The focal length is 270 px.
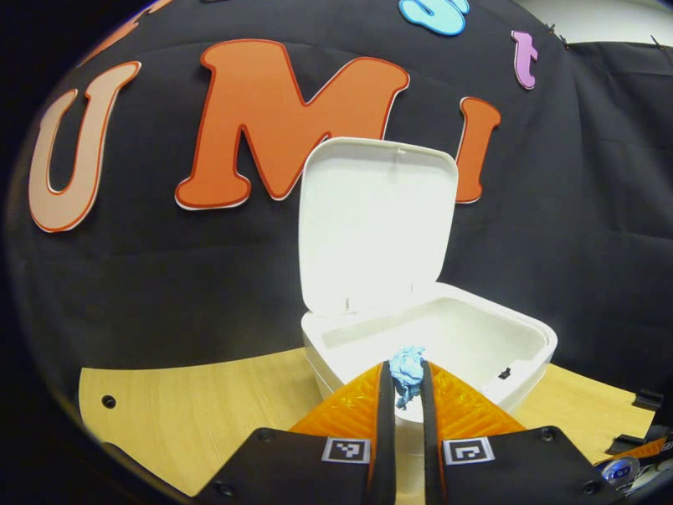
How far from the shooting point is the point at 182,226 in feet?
1.236

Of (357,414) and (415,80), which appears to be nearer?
(357,414)

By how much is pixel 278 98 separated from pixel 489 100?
556mm

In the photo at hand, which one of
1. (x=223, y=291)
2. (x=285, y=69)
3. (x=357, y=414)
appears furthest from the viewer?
(x=223, y=291)

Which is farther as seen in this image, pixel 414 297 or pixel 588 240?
pixel 588 240

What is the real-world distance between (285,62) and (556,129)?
89.7 centimetres

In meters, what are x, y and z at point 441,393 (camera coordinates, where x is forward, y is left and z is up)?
(0.094, -0.041, -0.070)

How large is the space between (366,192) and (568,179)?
2.760 ft

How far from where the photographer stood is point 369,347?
31.8 cm

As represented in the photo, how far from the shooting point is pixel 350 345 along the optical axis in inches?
11.82

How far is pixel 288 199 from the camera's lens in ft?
1.456

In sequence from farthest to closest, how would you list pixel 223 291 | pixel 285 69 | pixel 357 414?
pixel 223 291
pixel 285 69
pixel 357 414

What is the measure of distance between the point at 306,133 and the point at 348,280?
0.278 metres

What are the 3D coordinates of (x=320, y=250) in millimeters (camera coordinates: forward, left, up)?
(268, 17, 2)

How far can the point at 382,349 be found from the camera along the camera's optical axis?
1.085ft

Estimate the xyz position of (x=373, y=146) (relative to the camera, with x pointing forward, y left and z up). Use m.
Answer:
(0.243, -0.032, 0.118)

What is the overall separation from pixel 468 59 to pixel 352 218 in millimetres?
606

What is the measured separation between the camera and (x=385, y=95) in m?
0.416

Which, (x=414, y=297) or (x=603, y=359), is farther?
(x=603, y=359)

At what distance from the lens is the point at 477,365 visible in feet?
0.942

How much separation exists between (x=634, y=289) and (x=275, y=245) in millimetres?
1036

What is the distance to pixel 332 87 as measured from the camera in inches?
14.64

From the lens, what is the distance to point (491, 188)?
65.1 centimetres
